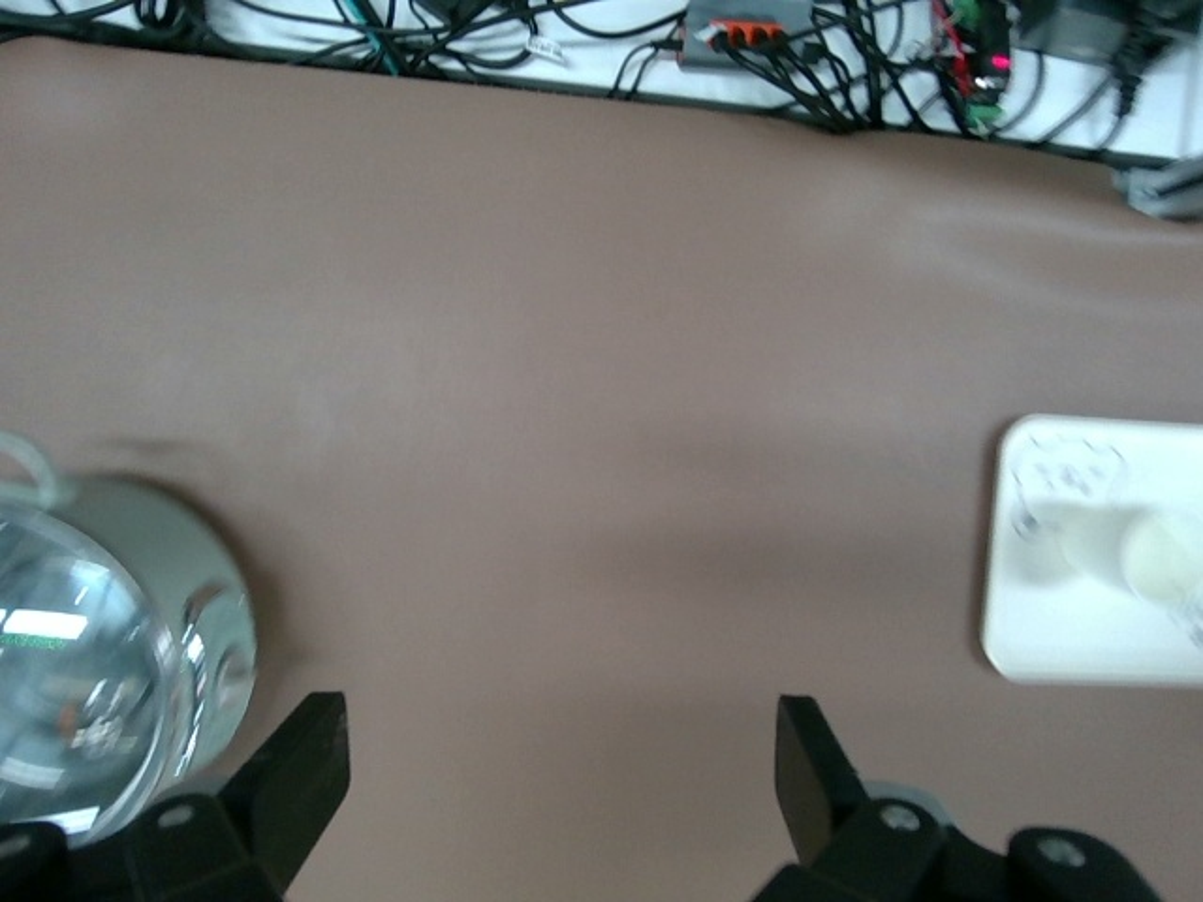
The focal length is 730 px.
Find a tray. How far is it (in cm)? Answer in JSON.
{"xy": [1051, 630], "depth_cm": 62.3}
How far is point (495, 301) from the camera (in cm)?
57.0
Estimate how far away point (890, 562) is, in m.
0.61
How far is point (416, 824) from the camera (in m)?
0.59
